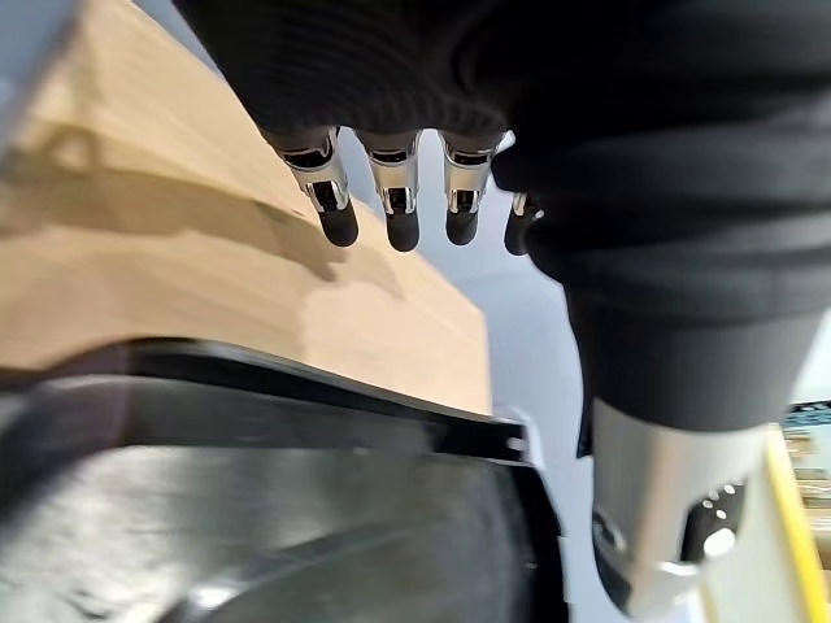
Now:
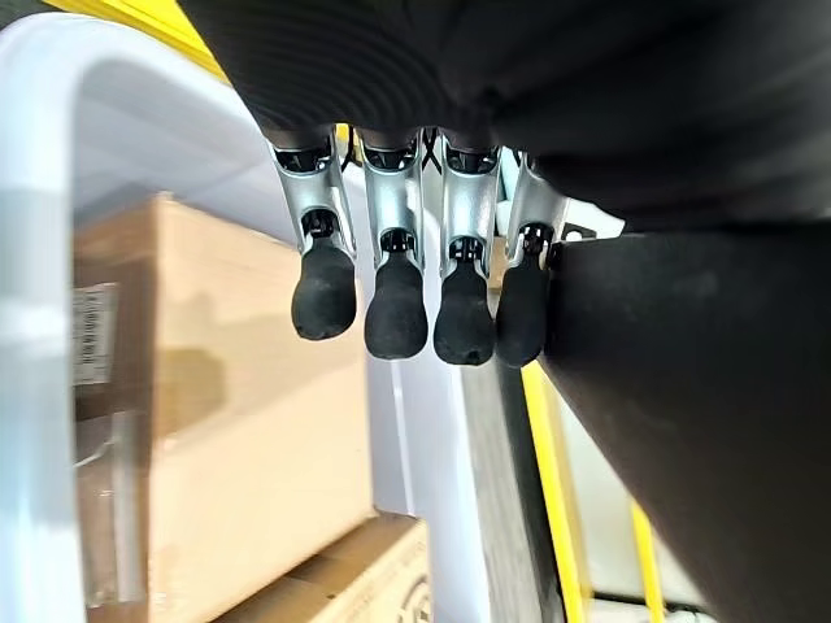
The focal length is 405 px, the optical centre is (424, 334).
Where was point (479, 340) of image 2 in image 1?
moved
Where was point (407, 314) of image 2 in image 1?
moved
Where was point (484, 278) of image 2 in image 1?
moved
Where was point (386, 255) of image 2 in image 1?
moved
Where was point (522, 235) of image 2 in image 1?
moved
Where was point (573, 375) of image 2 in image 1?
on the gripper
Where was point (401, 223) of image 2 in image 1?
moved
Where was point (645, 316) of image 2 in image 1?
moved
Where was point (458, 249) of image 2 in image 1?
moved
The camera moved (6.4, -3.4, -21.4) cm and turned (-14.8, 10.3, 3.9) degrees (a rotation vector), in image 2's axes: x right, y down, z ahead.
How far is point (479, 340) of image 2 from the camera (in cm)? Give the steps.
Same point in image 1: it moved, so can't triangulate
Depth by eye ≈ 10.8 cm
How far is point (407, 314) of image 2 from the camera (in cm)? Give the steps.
Same point in image 1: it moved, so can't triangulate
Depth by eye ≈ 11.1 cm
